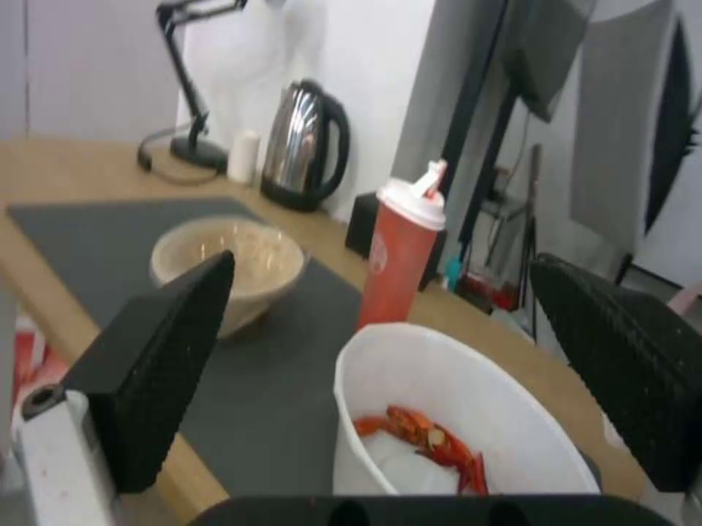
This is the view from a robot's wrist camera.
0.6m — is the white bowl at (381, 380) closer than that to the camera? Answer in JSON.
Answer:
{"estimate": true}
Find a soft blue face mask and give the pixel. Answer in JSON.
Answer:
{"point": null}
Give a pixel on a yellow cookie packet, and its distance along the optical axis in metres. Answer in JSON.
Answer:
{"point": null, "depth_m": null}
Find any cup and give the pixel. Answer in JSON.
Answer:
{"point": [398, 256]}
